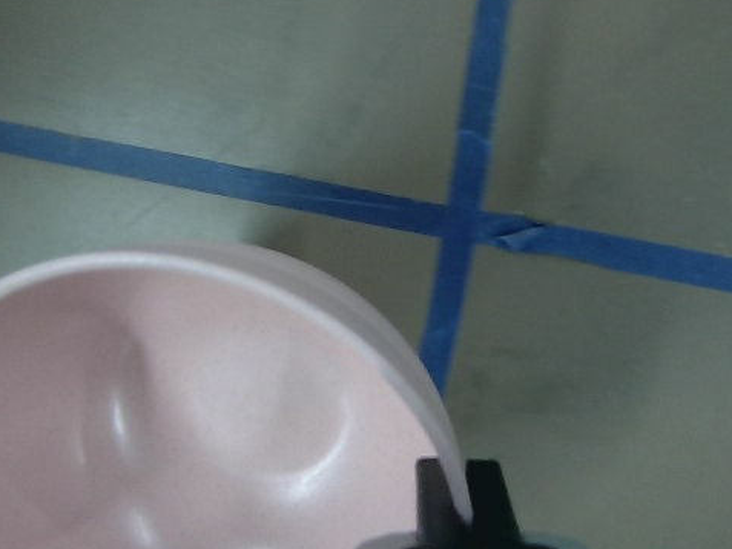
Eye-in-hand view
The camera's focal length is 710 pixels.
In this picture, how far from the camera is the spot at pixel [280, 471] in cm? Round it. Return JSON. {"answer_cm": 20}
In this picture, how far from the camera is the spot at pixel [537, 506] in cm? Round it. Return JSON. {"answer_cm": 23}
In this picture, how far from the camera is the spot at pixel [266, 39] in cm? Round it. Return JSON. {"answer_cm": 20}
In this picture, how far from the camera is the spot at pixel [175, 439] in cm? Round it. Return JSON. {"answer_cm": 20}
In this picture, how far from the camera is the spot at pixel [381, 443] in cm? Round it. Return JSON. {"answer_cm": 19}
